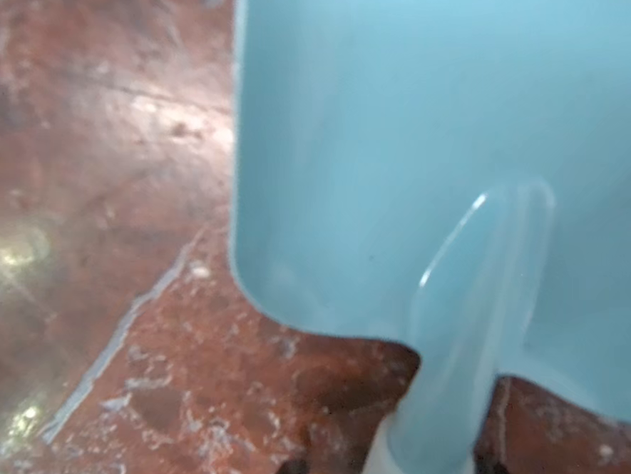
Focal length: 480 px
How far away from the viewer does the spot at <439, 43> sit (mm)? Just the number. 57
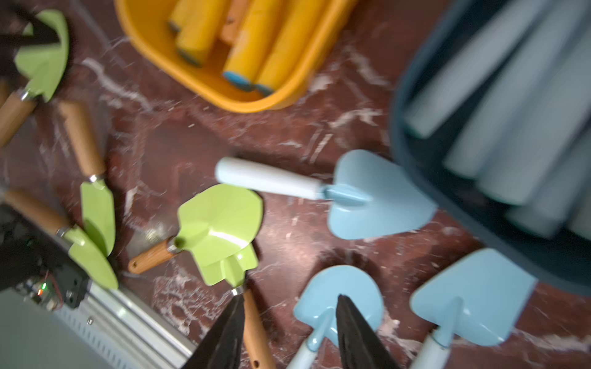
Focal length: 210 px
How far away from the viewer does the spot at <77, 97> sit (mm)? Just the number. 272
